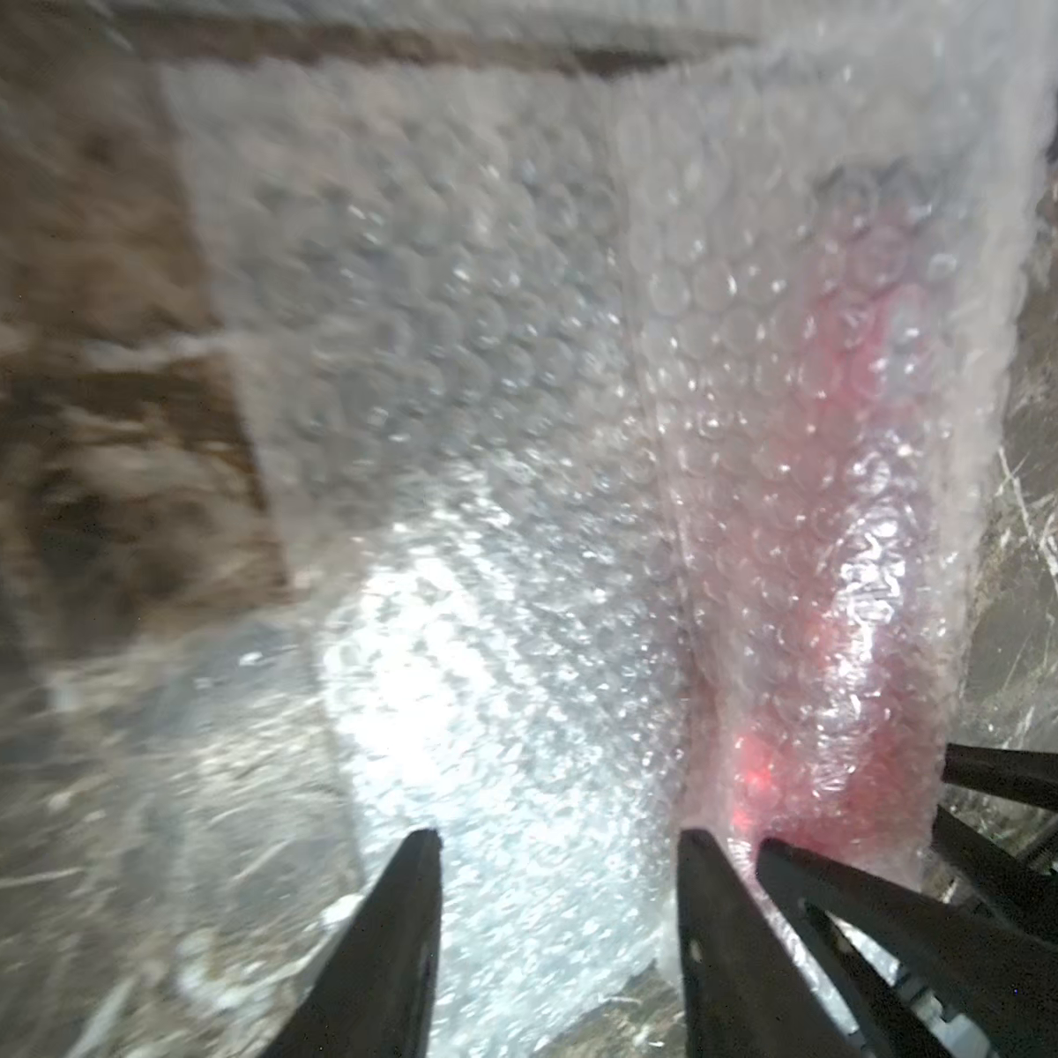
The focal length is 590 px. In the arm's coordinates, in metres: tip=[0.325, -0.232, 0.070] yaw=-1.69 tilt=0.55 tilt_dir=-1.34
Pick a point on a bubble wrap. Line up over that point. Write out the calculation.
Bubble wrap: pixel (626, 343)
Spot straight below the gripper: (436, 685)
Gap right in the picture ≈ 0.053 m
Gap up in the picture ≈ 0.075 m
Picture right, in the arm's axes = (cos(yaw), sin(yaw)) = (cos(-1.69), sin(-1.69)) = (-0.119, -0.993)
Picture up, in the arm's axes = (-sin(yaw), cos(yaw)) = (0.993, -0.119)
Move = gap right × picture right + gap up × picture up = 0.053 × (-0.119, -0.993) + 0.075 × (0.993, -0.119) = (0.068, -0.062) m
Goal = tip + move = (0.325, -0.232) + (0.068, -0.062) = (0.393, -0.294) m
Distance to move = √(0.068² + (-0.062)²) = 0.092 m
Lined up to begin with (within 0.02 m)? 0.092 ≥ 0.02, so no
